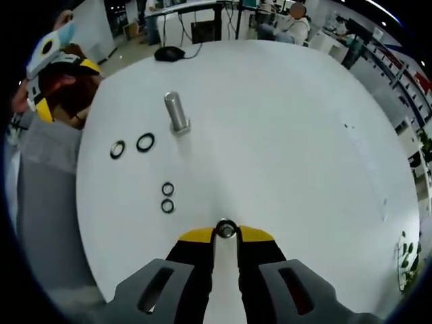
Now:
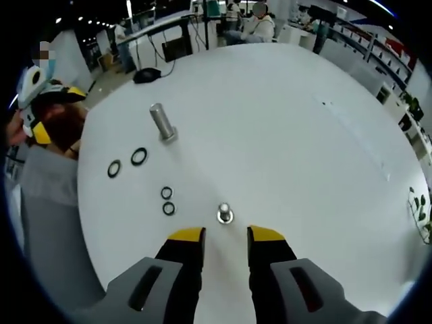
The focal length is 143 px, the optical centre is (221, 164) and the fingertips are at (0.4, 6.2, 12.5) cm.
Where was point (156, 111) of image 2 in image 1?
[172, 100]
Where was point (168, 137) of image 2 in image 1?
[180, 129]
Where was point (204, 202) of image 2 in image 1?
[205, 205]
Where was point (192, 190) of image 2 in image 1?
[195, 192]
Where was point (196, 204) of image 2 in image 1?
[197, 207]
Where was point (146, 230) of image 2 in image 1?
[141, 223]
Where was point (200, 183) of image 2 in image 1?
[205, 186]
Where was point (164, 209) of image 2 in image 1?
[162, 206]
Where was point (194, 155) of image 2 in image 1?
[204, 154]
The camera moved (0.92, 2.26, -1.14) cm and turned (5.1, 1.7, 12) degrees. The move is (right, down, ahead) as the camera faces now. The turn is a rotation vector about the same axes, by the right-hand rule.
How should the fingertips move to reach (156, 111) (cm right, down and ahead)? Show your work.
In image 1: (172, 100)
Lens distortion: too large to triangulate
Depth by eye ≈ 16.6 cm
Right of the camera ≈ -8.5 cm
Down from the camera ≈ -7.1 cm
From the fingertips = (right, down, depth) − fingertips = (-8.5, -7.1, 16.6) − (0.4, 6.2, 12.5) = (-8.9, -13.3, 4.1) cm
If I closed now, would that point be between the fingertips? no
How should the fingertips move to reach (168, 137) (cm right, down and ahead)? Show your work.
In image 1: (180, 129)
Lens distortion: small
With the camera's turn undone = (180, 129) rotated by (-5.1, -1.7, -12) degrees = (171, 151)
Disparity in y = 151 − 137 = 14 px
Pixels from centre = 151 − 164 = -13 px
Depth = (focal length × move down − pixels from centre × move ahead) / disparity = (143 × 2.26 − (-13) × (-1.14)) / 14 = (323.18 − 14.82) / 14 = 308.36 / 14 = 22.0 cm
Right of the camera ≈ -8.7 cm
Down from the camera ≈ -4.5 cm
From the fingertips = (right, down, depth) − fingertips = (-8.7, -4.5, 22.0) − (0.4, 6.2, 12.5) = (-9.1, -10.7, 9.5) cm
If I closed now, would that point be between the fingertips? no
